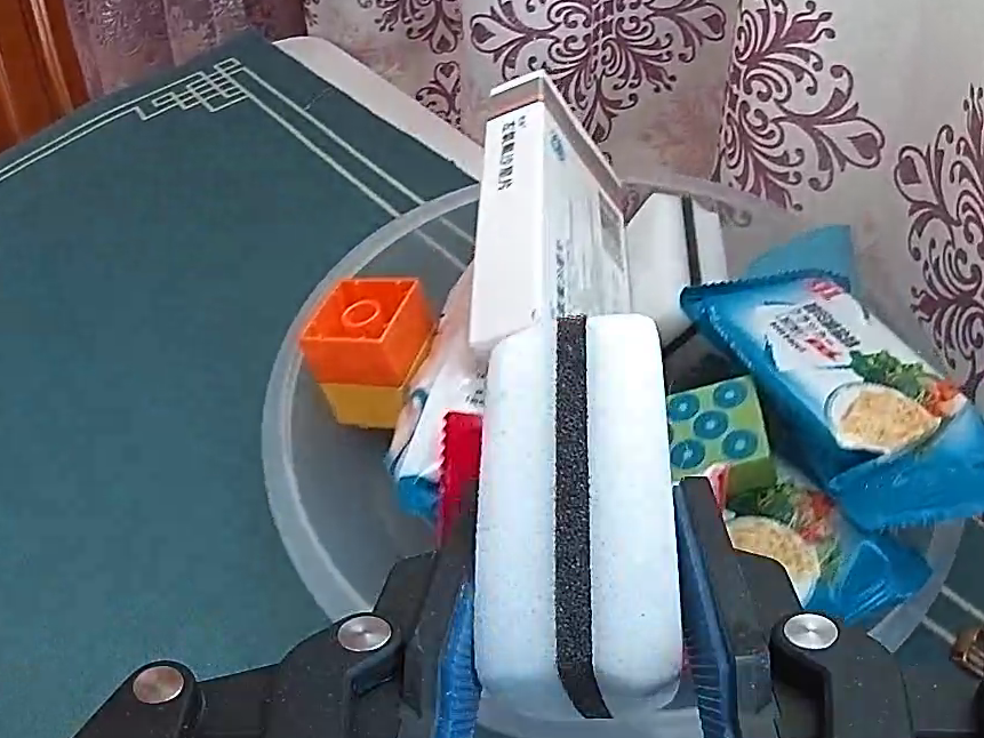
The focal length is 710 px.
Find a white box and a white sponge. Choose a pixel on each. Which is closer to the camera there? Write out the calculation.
White box: at (546, 226), depth ≈ 18.7 cm
White sponge: at (578, 618), depth ≈ 8.5 cm
Compare the depths: 8.5 < 18.7
Answer: white sponge
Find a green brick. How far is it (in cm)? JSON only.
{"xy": [718, 422], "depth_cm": 18.6}
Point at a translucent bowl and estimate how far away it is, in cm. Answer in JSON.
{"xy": [337, 514], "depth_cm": 18.7}
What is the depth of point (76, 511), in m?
0.196
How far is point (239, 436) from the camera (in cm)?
22.8
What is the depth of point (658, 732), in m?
0.139
